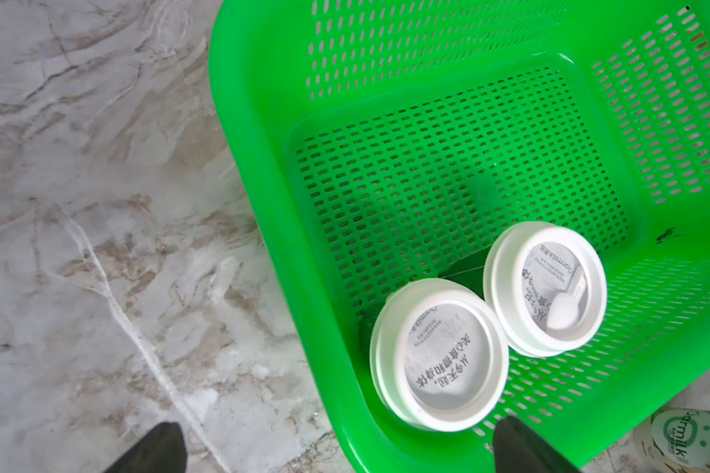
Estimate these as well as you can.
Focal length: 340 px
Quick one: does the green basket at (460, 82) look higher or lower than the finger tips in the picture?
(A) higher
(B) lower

(A)

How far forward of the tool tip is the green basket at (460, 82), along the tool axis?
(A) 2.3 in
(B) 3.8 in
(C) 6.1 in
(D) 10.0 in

(D)

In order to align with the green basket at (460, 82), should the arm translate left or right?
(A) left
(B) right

(B)

